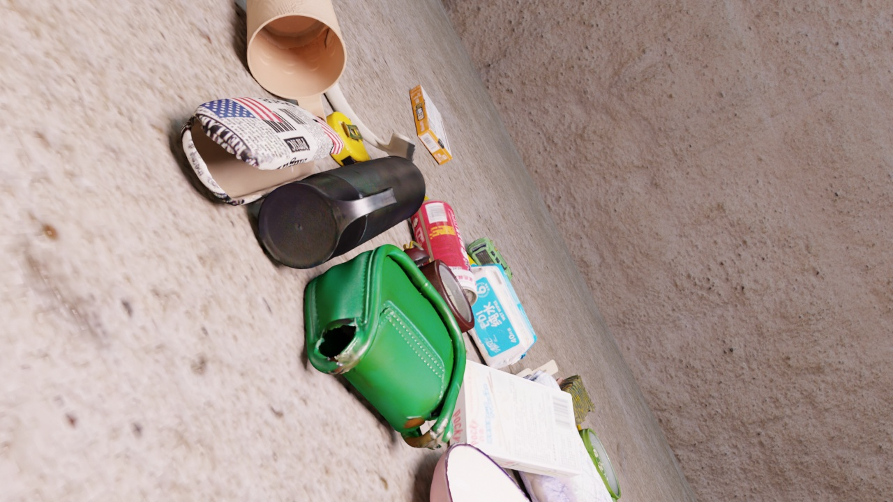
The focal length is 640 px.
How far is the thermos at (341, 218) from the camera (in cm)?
53.9
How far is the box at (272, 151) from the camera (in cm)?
45.2
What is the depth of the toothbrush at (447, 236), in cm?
90.1
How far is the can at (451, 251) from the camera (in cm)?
73.9
